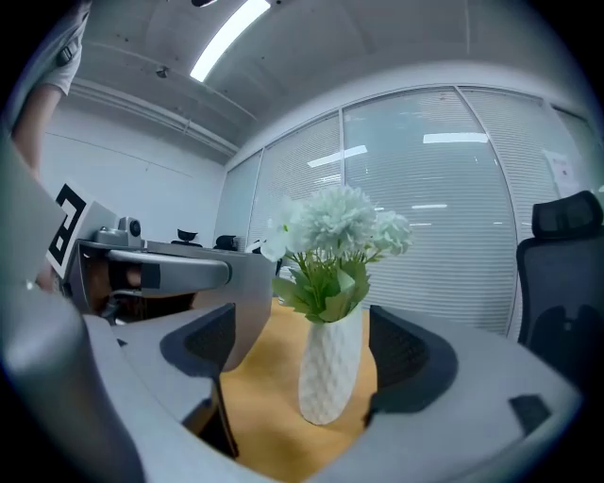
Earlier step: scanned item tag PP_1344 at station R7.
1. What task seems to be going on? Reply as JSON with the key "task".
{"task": "grasping a vase of flowers with a gripper"}
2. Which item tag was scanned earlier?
PP_1344
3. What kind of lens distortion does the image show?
Fisheye, with dark corners
4. How far away does the vase at (331, 369) sit from the point where this was shot?
4.8 inches
5. Report the depth value at the spot at (287, 131).
56.0 inches
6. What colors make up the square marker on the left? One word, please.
Monochrome
